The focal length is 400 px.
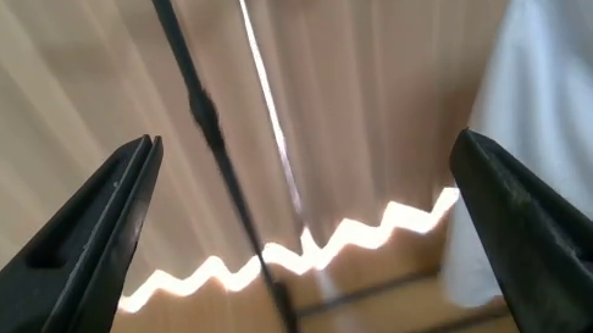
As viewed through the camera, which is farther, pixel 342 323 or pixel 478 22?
pixel 342 323

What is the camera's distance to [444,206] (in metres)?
1.301

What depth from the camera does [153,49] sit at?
0.753m

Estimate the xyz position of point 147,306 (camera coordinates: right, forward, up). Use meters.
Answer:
(-0.489, 1.264, -0.457)

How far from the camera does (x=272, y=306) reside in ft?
3.903

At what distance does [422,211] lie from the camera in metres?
1.294

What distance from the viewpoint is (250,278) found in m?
1.268

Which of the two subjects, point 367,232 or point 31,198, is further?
point 367,232

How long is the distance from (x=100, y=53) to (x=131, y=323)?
2.884 ft

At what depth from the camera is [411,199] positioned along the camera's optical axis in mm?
1250

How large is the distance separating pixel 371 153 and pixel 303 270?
457 millimetres

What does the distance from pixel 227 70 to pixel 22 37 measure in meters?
0.381

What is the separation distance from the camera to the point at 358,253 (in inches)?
50.33

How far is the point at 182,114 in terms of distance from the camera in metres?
0.862

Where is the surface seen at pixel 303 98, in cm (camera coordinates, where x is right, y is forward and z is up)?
(1.2, 91.3, 15.8)

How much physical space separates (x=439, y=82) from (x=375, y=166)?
10.84 inches

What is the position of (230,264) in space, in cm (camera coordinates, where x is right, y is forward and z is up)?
(-21.3, 124.0, -30.6)

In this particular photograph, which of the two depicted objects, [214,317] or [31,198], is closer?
[31,198]

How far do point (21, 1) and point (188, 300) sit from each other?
94.0 centimetres

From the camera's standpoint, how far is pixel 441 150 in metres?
1.123

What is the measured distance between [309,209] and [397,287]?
34.4 centimetres
